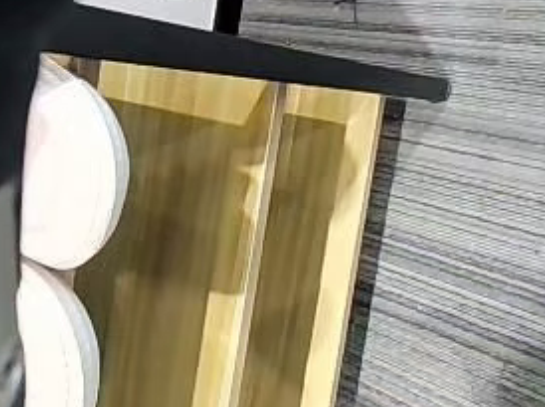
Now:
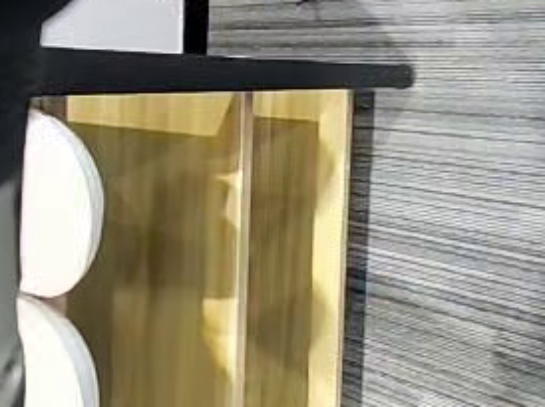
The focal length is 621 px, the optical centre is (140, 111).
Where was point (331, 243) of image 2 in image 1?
[343, 252]
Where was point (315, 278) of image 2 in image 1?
[323, 286]
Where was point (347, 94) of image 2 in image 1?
[379, 100]
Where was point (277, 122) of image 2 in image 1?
[303, 120]
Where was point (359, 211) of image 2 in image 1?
[374, 223]
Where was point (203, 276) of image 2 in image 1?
[212, 269]
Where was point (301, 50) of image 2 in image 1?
[333, 53]
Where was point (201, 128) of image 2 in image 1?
[229, 115]
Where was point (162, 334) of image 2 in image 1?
[162, 324]
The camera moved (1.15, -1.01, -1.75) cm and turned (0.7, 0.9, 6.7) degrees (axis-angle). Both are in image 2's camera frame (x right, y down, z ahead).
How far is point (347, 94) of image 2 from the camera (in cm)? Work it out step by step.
Match in image 1: (379, 100)
Lens distortion: small
With the camera's turn undone = (379, 100) rotated by (-0.7, -0.9, -6.7) degrees = (365, 81)
Parallax in x = 365 - 347 = 18 px
Pixels from centre = 365 - 140 = 225 px
Depth = (focal length · move right - pixels from centre · move ahead) / parallax = (621 · 1.15 - 225 · (-1.75)) / 18 = (714.15 - (-393.75)) / 18 = 1107.9 / 18 = 61.6 cm
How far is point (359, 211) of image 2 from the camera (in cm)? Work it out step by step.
Match in image 1: (374, 223)
Lens distortion: small
With the camera's turn undone = (374, 223) rotated by (-0.7, -0.9, -6.7) degrees = (375, 203)
Parallax in x = 375 - 359 = 16 px
Pixels from centre = 375 - 140 = 235 px
Depth = (focal length · move right - pixels from centre · move ahead) / parallax = (621 · 1.15 - 235 · (-1.75)) / 16 = (714.15 - (-411.25)) / 16 = 1125.4 / 16 = 70.3 cm
